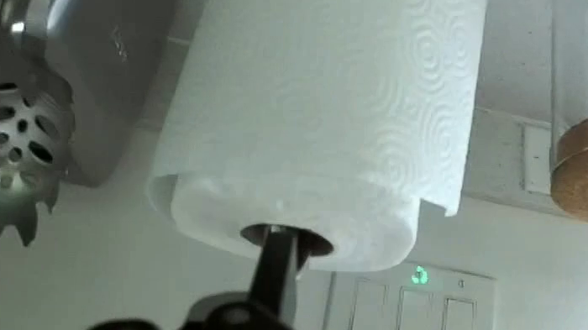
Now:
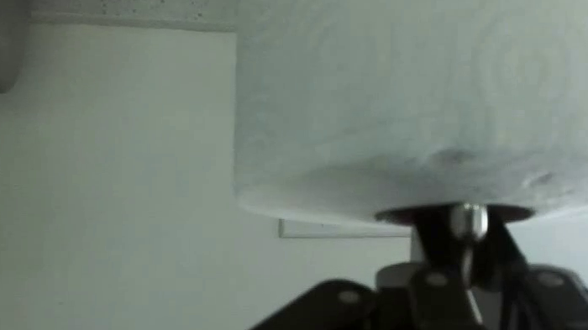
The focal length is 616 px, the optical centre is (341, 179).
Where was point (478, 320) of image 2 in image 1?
on the gripper
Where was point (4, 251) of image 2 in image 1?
out of view
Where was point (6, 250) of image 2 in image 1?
out of view
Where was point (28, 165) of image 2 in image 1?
[98, 255]
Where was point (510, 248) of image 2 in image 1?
on the gripper
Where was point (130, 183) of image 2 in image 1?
[185, 290]
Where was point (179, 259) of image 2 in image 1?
out of view
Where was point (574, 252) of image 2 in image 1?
out of view
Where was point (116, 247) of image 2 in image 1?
out of view
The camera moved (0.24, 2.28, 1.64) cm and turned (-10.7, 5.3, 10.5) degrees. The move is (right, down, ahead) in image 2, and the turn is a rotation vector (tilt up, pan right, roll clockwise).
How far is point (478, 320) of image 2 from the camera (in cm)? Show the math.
Match in image 1: it moves with the camera, so can't triangulate
Depth by eye: about 10.5 cm
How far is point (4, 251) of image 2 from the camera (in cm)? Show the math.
Match in image 1: out of view, so can't triangulate
Depth by eye: about 52.7 cm
